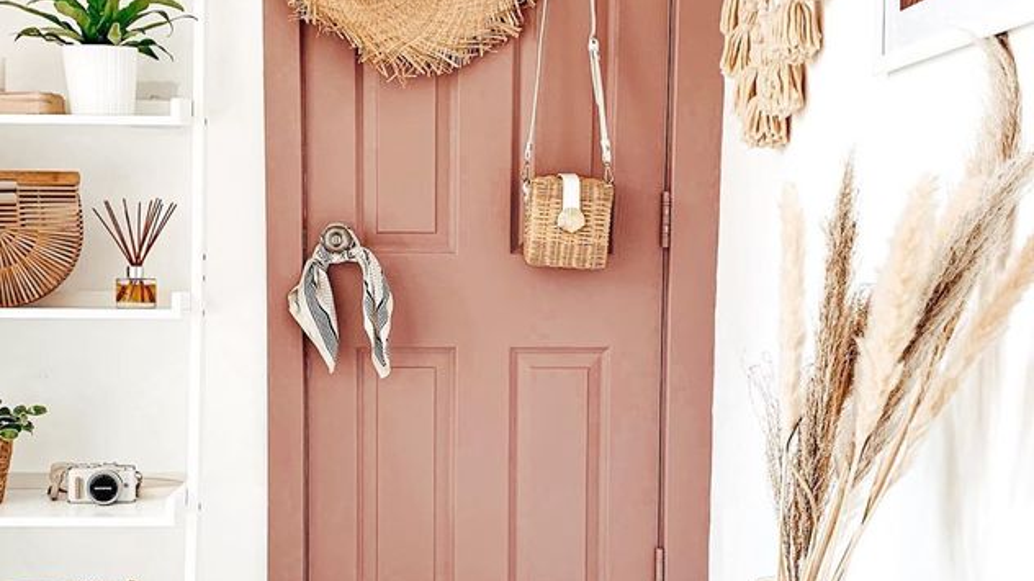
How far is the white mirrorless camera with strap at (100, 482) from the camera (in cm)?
253.5
